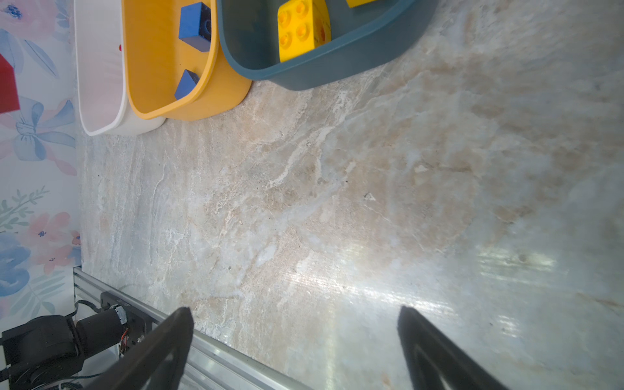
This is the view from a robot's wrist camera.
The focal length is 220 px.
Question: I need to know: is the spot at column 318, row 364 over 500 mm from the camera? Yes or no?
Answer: No.

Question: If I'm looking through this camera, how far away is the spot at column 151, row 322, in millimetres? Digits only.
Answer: 384

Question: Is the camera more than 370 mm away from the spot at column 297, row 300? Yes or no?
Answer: No.

